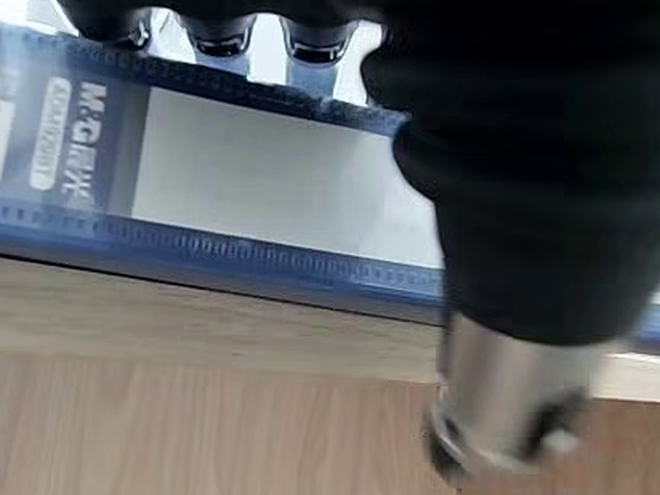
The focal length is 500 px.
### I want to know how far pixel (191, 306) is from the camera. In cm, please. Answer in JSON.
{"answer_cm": 11.5}

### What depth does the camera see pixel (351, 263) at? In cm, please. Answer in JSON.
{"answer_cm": 11.8}

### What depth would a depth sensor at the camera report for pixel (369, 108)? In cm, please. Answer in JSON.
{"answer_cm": 12.4}

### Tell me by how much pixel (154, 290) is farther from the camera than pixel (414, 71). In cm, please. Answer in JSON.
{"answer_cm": 4.8}

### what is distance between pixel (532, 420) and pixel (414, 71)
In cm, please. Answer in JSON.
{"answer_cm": 6.3}

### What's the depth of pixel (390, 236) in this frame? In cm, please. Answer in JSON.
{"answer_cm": 12.2}

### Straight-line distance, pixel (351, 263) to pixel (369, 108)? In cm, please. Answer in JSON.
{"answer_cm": 3.7}

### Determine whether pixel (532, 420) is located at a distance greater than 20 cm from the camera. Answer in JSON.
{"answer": false}

